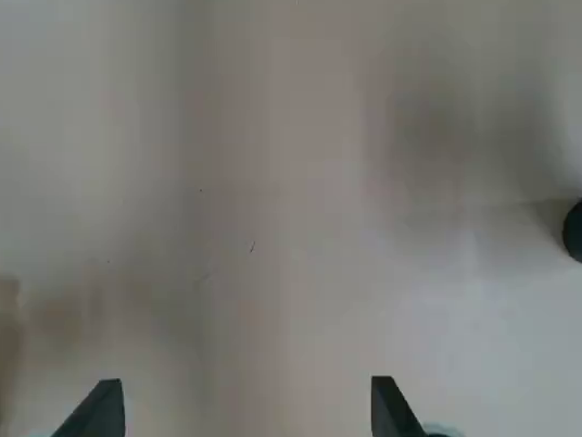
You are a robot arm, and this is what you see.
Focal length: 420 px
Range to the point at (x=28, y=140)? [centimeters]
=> Depth: 53.1cm.
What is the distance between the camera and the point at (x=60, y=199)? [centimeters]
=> 53.7cm from the camera.
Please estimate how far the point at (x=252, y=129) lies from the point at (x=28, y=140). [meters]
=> 0.290m or so.
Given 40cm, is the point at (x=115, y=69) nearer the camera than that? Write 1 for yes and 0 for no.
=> 0
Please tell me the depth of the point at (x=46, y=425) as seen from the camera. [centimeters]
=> Roughly 55.1cm from the viewpoint.
